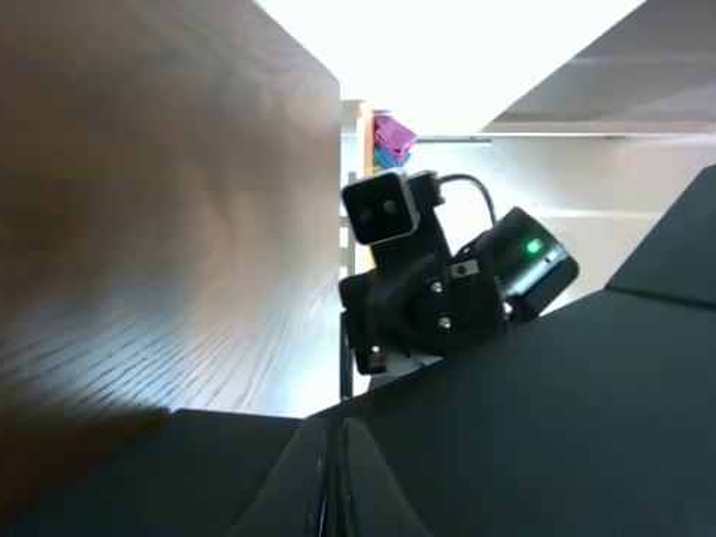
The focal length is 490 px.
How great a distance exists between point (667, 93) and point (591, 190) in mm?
522

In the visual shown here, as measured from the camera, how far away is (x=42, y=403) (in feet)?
0.618

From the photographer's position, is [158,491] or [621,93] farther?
[621,93]

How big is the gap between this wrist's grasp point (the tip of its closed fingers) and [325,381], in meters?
0.754

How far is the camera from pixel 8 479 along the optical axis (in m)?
0.172

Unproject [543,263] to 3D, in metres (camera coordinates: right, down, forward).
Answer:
(0.135, -0.004, 0.363)

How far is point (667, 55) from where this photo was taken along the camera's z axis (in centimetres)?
217.7

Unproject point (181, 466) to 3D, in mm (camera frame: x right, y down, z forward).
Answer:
(-81, 91, 217)

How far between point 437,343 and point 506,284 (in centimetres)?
11.5

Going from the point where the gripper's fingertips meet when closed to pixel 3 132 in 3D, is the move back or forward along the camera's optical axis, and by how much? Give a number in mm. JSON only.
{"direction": "forward", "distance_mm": 70}

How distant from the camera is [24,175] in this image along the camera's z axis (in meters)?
0.175

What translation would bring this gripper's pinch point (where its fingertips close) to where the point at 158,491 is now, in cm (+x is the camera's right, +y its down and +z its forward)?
(-7.5, 5.8, 9.9)

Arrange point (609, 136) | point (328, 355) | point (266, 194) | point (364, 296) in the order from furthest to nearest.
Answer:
point (609, 136) > point (328, 355) > point (266, 194) > point (364, 296)

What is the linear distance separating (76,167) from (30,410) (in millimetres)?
103

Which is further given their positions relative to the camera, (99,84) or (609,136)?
(609,136)

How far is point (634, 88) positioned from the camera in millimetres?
2229

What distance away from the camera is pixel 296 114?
569 millimetres

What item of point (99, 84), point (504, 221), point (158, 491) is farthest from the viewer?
point (504, 221)

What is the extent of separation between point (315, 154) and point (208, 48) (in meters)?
0.351

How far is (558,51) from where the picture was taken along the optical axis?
0.696 m

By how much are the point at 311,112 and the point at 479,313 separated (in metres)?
0.434

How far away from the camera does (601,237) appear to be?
259.7cm

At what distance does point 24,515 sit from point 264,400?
1.033 feet

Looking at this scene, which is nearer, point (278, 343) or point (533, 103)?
point (278, 343)

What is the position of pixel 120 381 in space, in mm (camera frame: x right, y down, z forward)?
(-123, 58, 242)

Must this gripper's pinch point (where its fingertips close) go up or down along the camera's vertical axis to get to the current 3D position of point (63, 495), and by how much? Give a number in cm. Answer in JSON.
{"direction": "down", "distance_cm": 6.2}

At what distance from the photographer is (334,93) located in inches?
31.40
